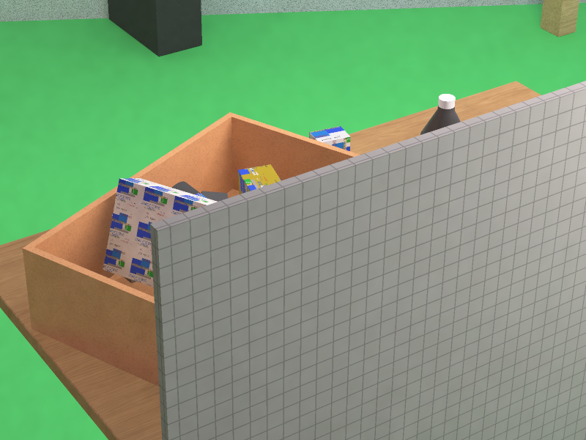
From the viewpoint of this photo, the spot at [110, 345] is 2.33 m away.
The distance of the spot at [110, 345] from the spot at [436, 125] is about 0.72 m.
Relative to the camera, the spot at [396, 163] sits at a depth of 1.98 m.
The distance from the camera to the spot at [74, 243] comes out to 2.44 m.
The range from the camera to the spot at [136, 201] is 2.46 m.
